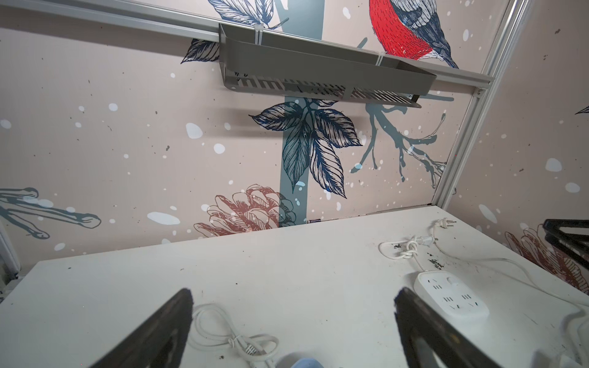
Of the spot at (317,26) and the spot at (57,89), the one farther from the camera is the spot at (317,26).
For the spot at (143,83) versus the spot at (199,354), closer to the camera is the spot at (199,354).
The spot at (323,217) sits 25.9 in from the camera.
Along the camera's viewing axis, the spot at (176,300) is 3.3 in out.
The camera sees the spot at (262,269) at a depth of 17.3 in.
The 3D distance between the spot at (262,269) and the spot at (57,89) comes to 18.3 in.
